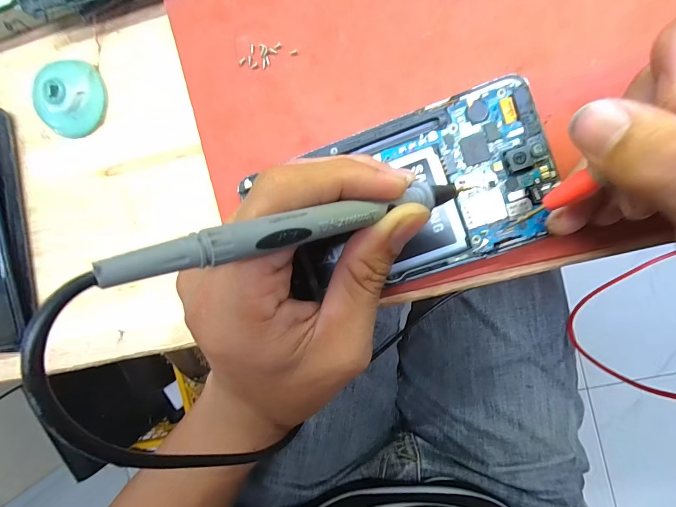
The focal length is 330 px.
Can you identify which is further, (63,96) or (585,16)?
(63,96)

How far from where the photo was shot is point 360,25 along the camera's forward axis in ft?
0.545

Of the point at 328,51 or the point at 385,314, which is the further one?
the point at 385,314

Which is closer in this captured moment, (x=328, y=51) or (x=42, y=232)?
(x=328, y=51)

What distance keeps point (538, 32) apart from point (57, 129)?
0.863 feet

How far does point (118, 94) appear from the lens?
19.7cm

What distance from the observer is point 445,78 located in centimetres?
16.3

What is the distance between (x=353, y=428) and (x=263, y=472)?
9.2 centimetres

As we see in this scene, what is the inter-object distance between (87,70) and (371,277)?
0.668 feet

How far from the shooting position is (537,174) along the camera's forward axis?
0.155 meters

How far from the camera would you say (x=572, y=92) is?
15.6cm

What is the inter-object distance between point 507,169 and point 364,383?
20.8 cm

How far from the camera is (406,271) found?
0.542 feet

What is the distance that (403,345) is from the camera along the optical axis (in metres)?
0.385

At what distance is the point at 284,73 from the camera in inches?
6.85

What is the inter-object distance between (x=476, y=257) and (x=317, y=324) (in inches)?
3.51

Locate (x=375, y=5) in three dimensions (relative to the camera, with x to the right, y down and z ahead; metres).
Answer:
(0.018, -0.122, 0.164)

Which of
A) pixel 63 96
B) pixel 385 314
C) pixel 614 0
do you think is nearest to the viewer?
pixel 614 0

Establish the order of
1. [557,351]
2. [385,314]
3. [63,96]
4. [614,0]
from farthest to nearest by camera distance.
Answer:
1. [557,351]
2. [385,314]
3. [63,96]
4. [614,0]

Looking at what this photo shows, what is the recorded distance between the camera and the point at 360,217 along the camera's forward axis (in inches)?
4.26

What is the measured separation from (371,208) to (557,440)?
0.330 m

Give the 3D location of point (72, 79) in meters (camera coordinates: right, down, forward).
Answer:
(-0.148, -0.096, 0.185)

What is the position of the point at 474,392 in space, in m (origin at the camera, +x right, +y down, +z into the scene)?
(0.128, 0.131, 0.315)
